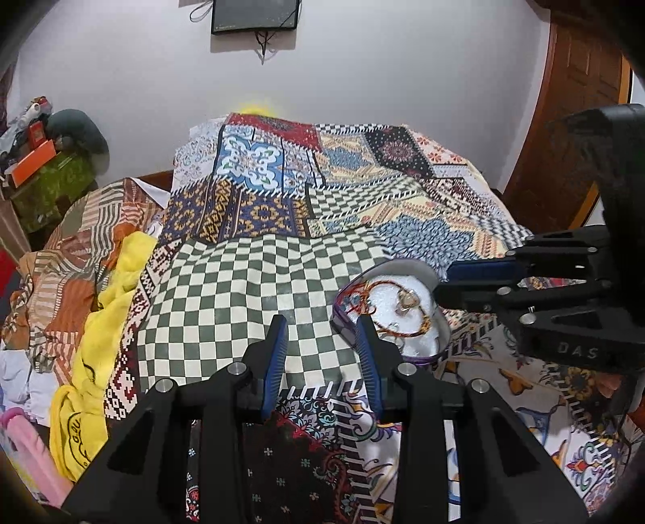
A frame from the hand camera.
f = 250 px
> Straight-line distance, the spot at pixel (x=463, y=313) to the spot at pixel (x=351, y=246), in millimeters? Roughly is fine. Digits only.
143
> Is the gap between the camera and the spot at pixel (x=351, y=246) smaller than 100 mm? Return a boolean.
False
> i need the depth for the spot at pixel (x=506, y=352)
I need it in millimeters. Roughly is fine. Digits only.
157
